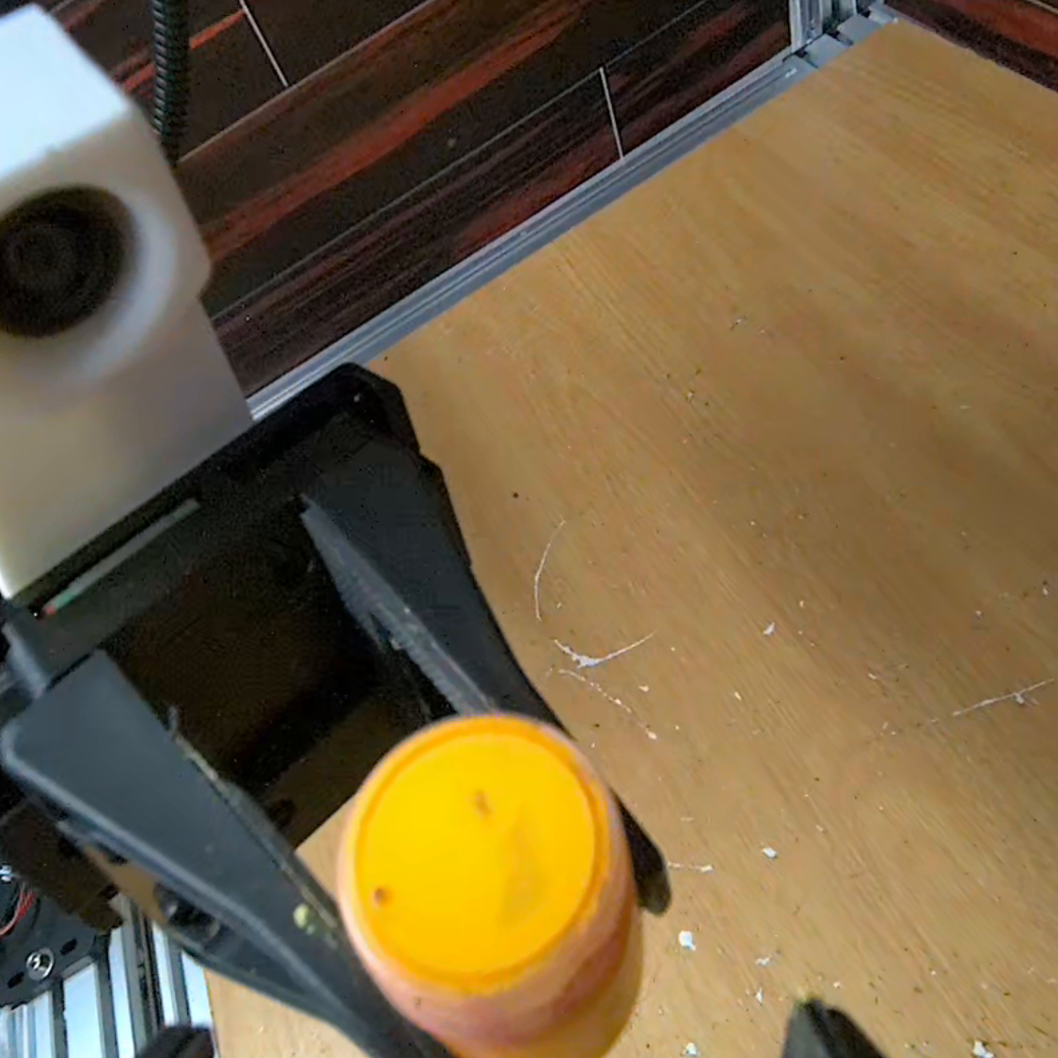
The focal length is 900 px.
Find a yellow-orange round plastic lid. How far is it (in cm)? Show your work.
Pixel: (482, 808)
Opposite edges: (367, 932), (584, 764)
Size in the image = √((584 − 367)² + (932 − 764)²) = 274 px
True size ≈ 3.1 cm
Distance = focal length × true size / size in the image = 900 × 3.1 / 274 = 10.2 cm
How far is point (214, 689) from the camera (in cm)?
16.3
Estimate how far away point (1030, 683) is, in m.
0.40
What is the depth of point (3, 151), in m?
0.09
